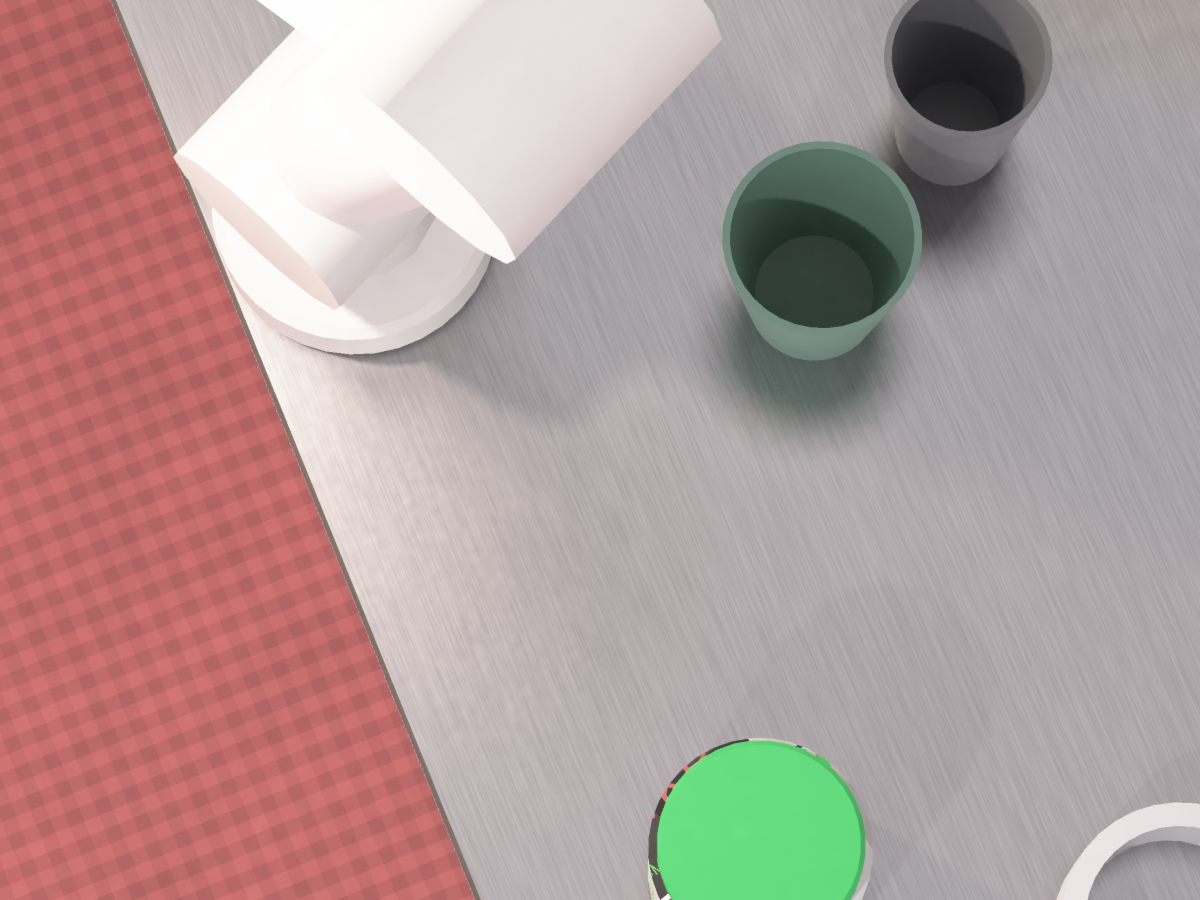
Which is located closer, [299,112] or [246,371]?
[299,112]

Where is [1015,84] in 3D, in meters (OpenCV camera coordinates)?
(0.167, -0.147, 2.025)

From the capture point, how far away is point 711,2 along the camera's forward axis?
2.084 metres

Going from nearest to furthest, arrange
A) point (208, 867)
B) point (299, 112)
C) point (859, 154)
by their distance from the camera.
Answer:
point (299, 112) < point (859, 154) < point (208, 867)

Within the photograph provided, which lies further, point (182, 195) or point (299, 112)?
point (182, 195)

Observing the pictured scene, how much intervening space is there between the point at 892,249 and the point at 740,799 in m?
0.246

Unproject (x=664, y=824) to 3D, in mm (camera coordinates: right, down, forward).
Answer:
(24, 142, 1900)

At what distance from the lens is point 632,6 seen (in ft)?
5.020

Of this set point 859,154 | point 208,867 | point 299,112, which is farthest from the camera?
point 208,867

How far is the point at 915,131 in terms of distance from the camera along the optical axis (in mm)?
1980

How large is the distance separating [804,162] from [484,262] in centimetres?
14.7

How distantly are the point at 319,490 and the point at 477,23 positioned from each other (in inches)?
21.60

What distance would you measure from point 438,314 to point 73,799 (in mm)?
784

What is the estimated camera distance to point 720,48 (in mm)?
2080

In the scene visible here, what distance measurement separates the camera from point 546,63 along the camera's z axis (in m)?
1.523

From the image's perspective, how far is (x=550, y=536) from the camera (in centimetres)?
204.1

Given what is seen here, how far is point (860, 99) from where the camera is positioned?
207.6 centimetres

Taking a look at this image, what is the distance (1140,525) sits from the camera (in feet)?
6.692

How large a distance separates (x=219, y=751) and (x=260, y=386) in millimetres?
205

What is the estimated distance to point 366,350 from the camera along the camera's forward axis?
6.714 feet

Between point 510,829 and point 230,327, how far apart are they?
82.3 cm

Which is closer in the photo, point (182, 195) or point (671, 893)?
point (671, 893)

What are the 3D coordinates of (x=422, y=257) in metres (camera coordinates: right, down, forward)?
(-0.072, -0.078, 2.028)
